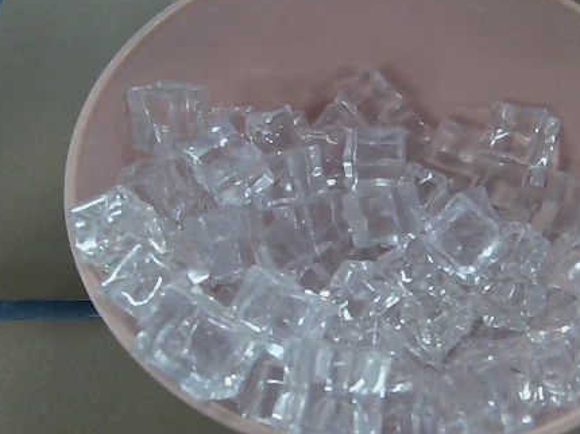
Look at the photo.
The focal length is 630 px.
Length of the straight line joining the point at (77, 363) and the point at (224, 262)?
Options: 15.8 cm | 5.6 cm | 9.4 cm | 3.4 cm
9.4 cm
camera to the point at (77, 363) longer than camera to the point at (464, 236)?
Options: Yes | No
Yes
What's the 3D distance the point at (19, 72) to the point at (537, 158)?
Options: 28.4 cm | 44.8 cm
28.4 cm
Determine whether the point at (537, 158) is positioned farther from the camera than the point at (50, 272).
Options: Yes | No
No
